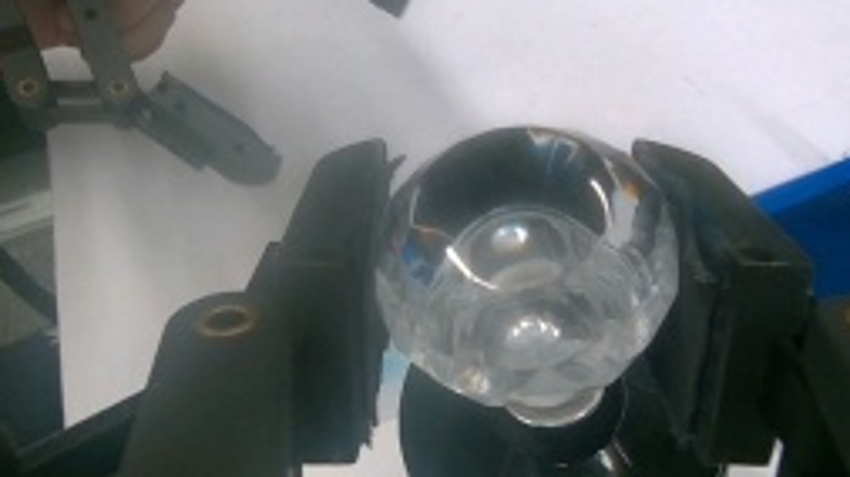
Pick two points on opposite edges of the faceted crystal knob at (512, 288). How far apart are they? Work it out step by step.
Physical span ≈ 3.6 cm
Edges: (461, 392), (587, 140)
Span in pixels = sqrt((587 - 461)^2 + (392 - 140)^2) = 282 px
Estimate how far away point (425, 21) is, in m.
0.360
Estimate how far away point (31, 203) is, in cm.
113.1
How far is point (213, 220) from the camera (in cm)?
27.4
